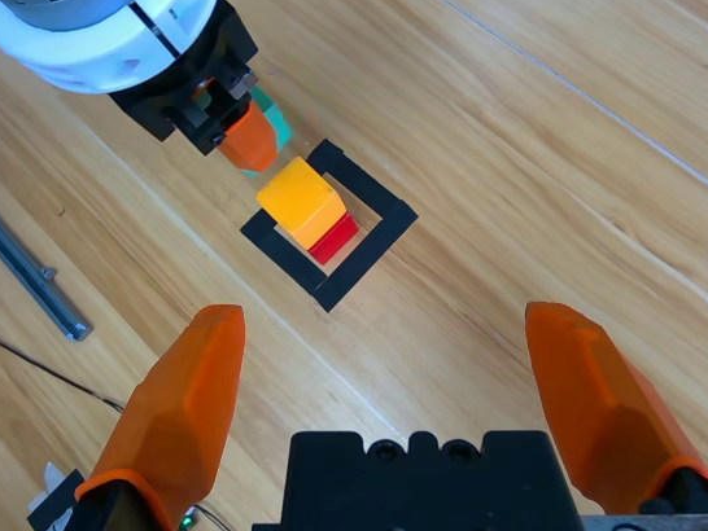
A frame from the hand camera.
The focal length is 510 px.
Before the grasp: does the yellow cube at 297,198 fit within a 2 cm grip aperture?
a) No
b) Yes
a)
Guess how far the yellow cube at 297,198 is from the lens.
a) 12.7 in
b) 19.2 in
a)
